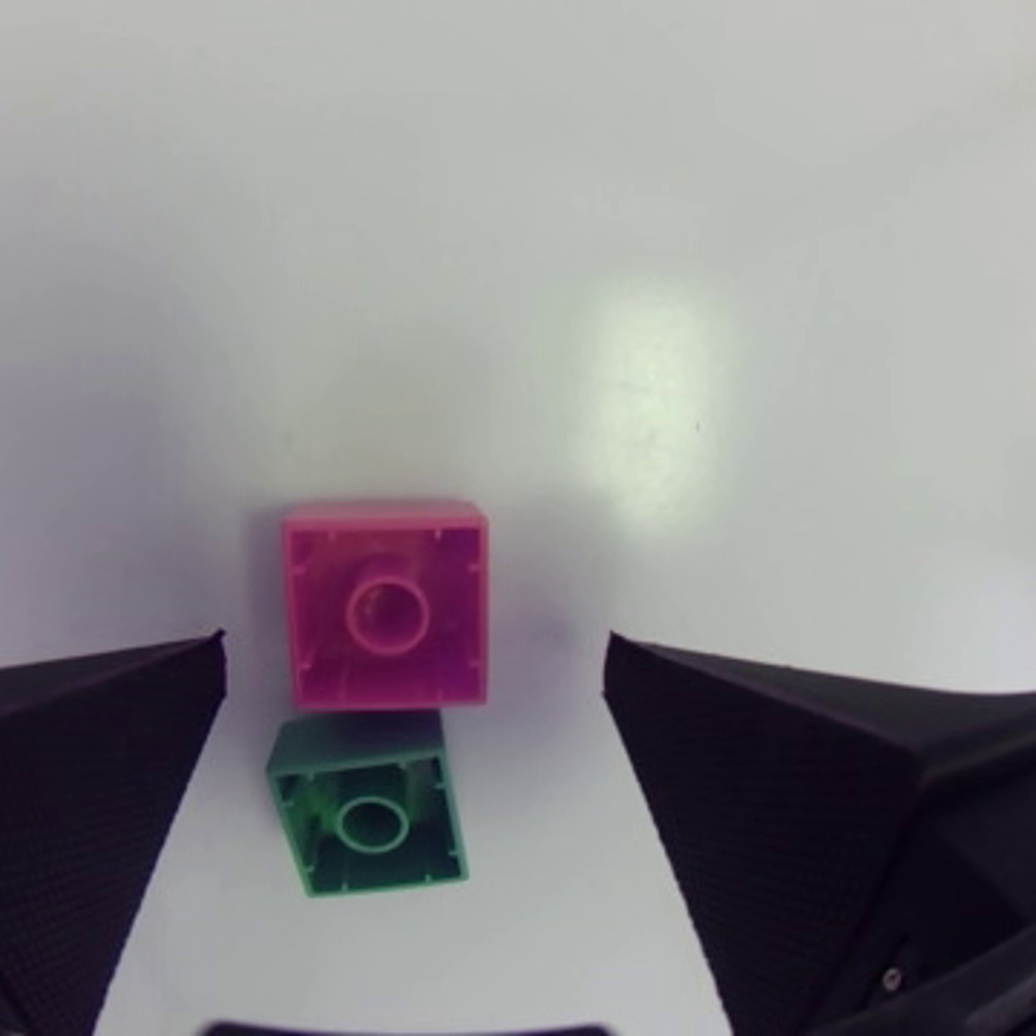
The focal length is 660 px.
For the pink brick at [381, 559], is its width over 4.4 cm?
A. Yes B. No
B. No
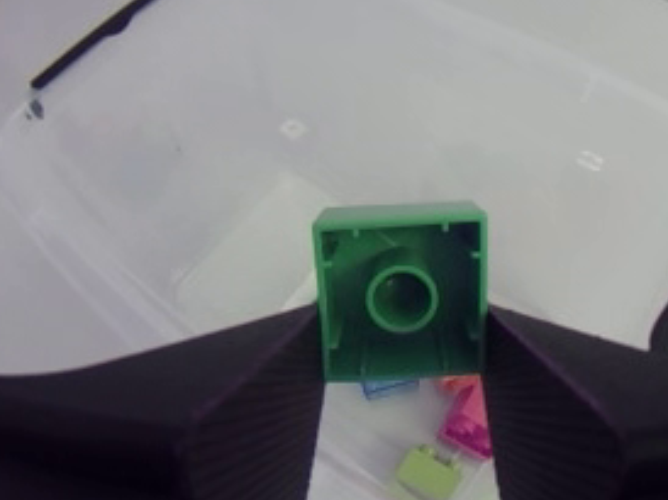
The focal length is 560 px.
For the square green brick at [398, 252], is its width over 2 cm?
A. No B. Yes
B. Yes
